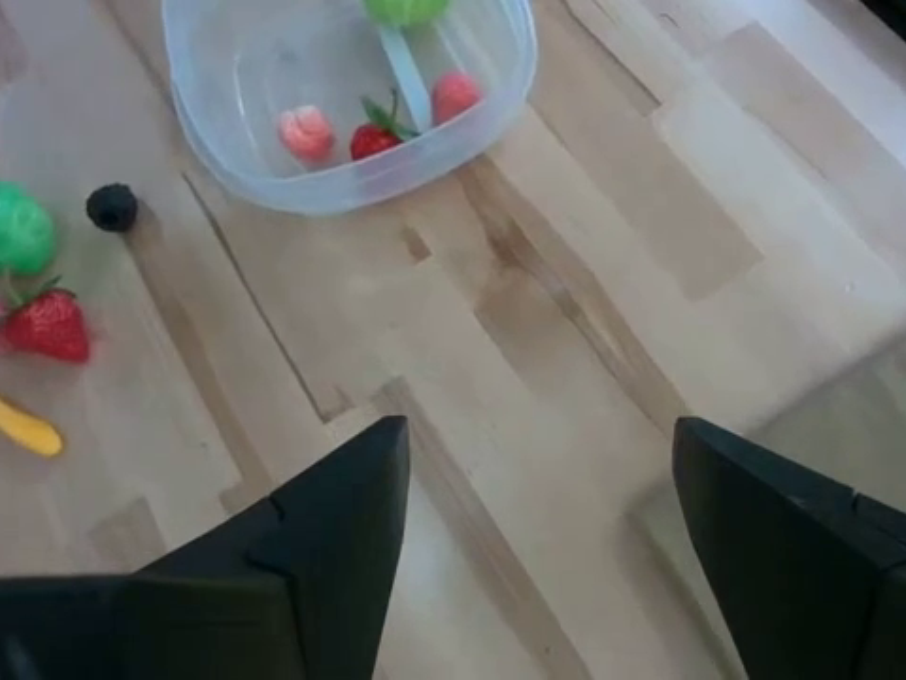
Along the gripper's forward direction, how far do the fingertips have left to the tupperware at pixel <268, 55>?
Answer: The tupperware at pixel <268, 55> is 29.2 centimetres ahead.
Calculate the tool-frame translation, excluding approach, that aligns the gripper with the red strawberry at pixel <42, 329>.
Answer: Go 22.5 centimetres left and 3.9 centimetres down.
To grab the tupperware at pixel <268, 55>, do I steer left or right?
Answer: Easy: left.
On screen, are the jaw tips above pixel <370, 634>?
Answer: Yes.
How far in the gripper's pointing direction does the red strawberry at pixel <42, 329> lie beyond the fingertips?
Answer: 17.2 centimetres along the approach axis.
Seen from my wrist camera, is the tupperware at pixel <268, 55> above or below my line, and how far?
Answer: That's 8.7 centimetres up, gripper frame.
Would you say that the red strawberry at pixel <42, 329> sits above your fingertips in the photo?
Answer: Yes.
